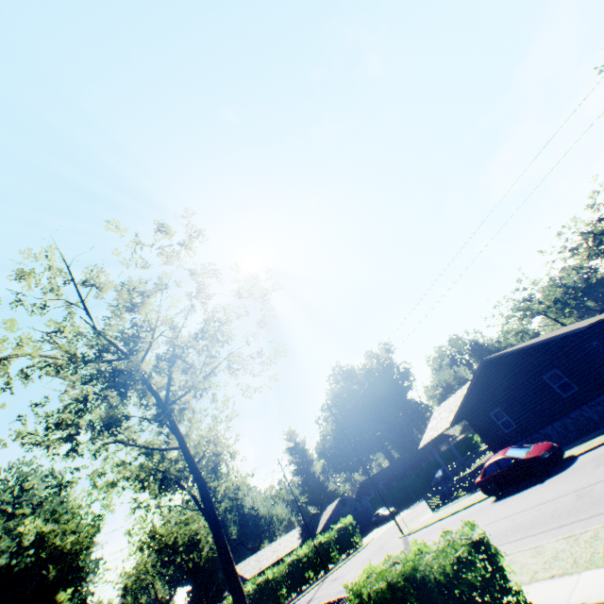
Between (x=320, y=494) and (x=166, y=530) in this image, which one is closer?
(x=166, y=530)

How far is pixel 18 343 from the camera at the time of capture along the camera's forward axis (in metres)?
17.1

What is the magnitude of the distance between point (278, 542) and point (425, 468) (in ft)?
86.3

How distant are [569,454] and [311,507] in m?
63.2

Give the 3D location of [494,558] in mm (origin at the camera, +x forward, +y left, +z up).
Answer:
(6426, -4106, -5452)

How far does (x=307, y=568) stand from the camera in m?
32.3

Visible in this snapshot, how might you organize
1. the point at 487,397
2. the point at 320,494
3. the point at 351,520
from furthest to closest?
the point at 320,494, the point at 351,520, the point at 487,397

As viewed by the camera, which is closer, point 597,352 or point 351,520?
point 597,352

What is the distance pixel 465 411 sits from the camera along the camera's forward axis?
25188 millimetres

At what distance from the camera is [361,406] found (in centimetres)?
7338

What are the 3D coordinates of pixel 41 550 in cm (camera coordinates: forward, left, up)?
(4200, 3616, -3458)

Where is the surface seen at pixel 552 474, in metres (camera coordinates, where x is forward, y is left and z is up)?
(14.68, -12.18, -8.37)

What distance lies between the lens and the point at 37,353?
16.3m

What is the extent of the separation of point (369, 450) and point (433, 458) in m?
20.4

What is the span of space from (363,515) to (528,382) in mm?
39343

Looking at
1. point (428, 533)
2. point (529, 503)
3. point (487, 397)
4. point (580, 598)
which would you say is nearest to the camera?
point (580, 598)

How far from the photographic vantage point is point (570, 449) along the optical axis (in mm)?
16266

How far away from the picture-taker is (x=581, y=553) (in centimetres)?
704

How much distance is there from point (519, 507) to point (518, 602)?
376 inches

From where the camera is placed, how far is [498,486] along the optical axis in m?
16.8

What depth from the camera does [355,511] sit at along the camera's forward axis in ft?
158

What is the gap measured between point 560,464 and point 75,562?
69.8 metres

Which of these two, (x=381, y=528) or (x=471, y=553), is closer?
(x=471, y=553)
